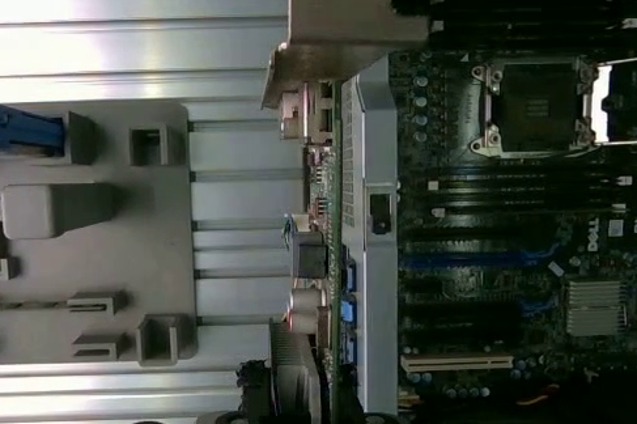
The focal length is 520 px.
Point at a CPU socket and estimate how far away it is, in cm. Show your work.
Location: (538, 100)
Endpoints: (483, 107), (590, 107)
Span in pixels = 590 - 483 = 107 px
Real span: about 8.2 cm
Depth = focal length * real span / span in pixels = 520 * 8.2 / 107 = 39.9 cm
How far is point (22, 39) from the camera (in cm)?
40.2
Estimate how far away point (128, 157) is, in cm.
36.9
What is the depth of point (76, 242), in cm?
41.4
